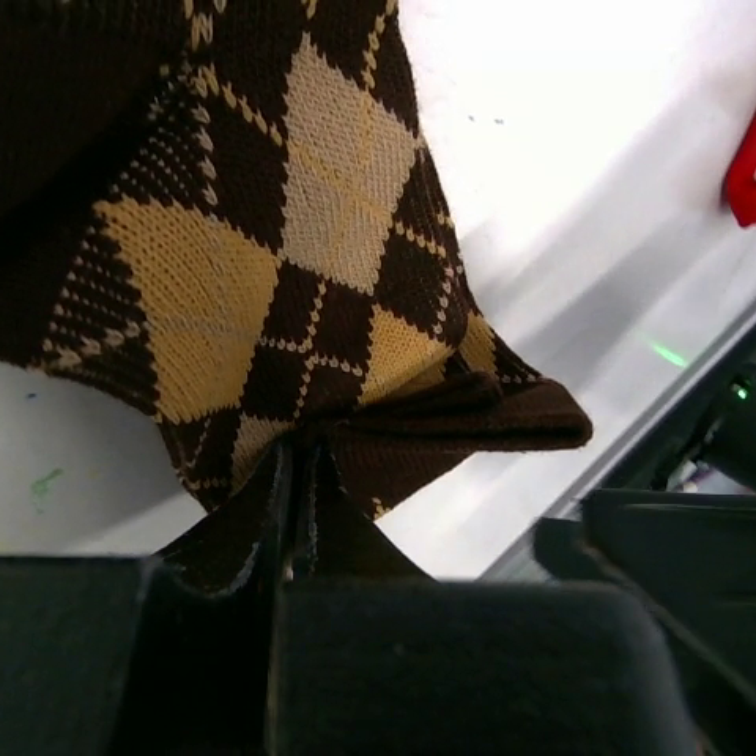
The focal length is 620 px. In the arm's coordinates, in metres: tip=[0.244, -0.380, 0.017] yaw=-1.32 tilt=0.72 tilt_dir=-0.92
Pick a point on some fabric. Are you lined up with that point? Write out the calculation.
Fabric: pixel (233, 263)
Going straight down, the gripper lands at: (284, 437)
Gap right in the image ~ -0.016 m
Gap up in the image ~ 0.057 m
Image right, in the arm's axes = (cos(yaw), sin(yaw)) = (cos(-1.32), sin(-1.32)) = (0.248, -0.969)
Image up, in the arm's axes = (-sin(yaw), cos(yaw)) = (0.969, 0.248)
Move = gap right * image right + gap up * image up = -0.016 * (0.248, -0.969) + 0.057 * (0.969, 0.248) = (0.051, 0.030) m
New position = tip + move = (0.244, -0.380) + (0.051, 0.030) = (0.295, -0.350) m
Distance to move = sqrt(0.051**2 + 0.030**2) = 0.059 m
Lined up (within 0.02 m)? 0.059 >= 0.02, so no
